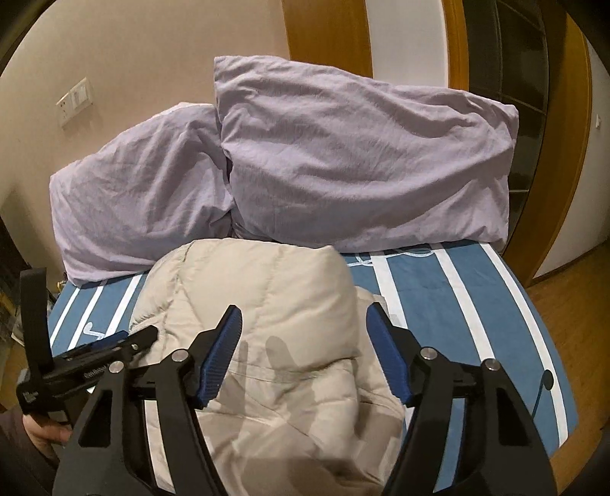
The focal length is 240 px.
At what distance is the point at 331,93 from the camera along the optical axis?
0.302 m

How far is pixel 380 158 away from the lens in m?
0.340

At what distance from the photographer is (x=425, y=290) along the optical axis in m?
0.347

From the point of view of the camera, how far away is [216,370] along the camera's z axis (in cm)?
7.5

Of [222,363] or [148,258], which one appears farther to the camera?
[148,258]

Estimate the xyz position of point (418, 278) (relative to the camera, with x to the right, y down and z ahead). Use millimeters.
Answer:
(196, 52, 368)

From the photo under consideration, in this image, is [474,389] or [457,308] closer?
[474,389]

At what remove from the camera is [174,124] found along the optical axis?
0.345m

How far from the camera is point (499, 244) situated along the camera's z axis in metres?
0.412

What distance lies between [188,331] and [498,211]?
2.025ft

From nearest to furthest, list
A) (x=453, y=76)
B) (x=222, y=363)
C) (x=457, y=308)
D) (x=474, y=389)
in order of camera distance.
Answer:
(x=474, y=389) → (x=222, y=363) → (x=457, y=308) → (x=453, y=76)

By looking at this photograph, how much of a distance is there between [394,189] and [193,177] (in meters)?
0.364

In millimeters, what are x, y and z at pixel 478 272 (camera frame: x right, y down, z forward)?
(331, 46, 354)

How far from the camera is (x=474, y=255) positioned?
387 millimetres

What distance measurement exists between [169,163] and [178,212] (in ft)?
0.317

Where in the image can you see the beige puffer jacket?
(267, 305)

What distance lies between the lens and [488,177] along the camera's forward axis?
37.1 centimetres

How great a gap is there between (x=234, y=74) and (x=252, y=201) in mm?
234
